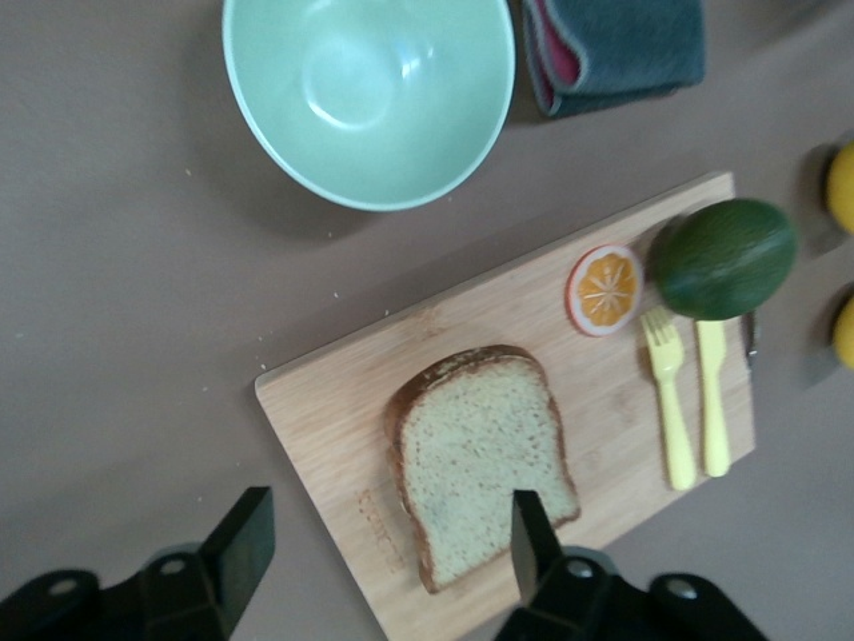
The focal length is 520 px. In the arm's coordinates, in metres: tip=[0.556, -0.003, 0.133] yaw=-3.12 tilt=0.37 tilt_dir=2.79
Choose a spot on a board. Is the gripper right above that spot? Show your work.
Board: pixel (334, 414)
Going straight down, the gripper lands at: (328, 381)
Error right in the picture: about 0.002 m
Error up in the picture: about -0.019 m
Picture right, in the arm's axes = (cos(yaw), sin(yaw)) = (cos(-3.12), sin(-3.12)) = (-1.000, -0.022)
Picture up, in the arm's axes = (-sin(yaw), cos(yaw)) = (0.022, -1.000)
Move = error right * picture right + error up * picture up = 0.002 * (-1.000, -0.022) + (-0.019) * (0.022, -1.000) = (-0.002, 0.019) m
Goal = tip + move = (0.556, -0.003) + (-0.002, 0.019) = (0.554, 0.016) m
Distance to move = sqrt((-0.002)^2 + 0.019^2) = 0.019 m
Lined up (within 0.02 m)? 0.019 < 0.02, so yes
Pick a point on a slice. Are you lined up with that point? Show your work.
Slice: pixel (479, 460)
Going straight down, the gripper lands at: (328, 381)
Error right in the picture: about 0.086 m
Error up in the picture: about -0.060 m
Picture right, in the arm's axes = (cos(yaw), sin(yaw)) = (cos(-3.12), sin(-3.12)) = (-1.000, -0.022)
Picture up, in the arm's axes = (-sin(yaw), cos(yaw)) = (0.022, -1.000)
Move = error right * picture right + error up * picture up = 0.086 * (-1.000, -0.022) + (-0.060) * (0.022, -1.000) = (-0.087, 0.058) m
Goal = tip + move = (0.556, -0.003) + (-0.087, 0.058) = (0.469, 0.055) m
Distance to move = sqrt((-0.087)^2 + 0.058^2) = 0.105 m
Lined up (within 0.02 m)? 0.105 >= 0.02, so no
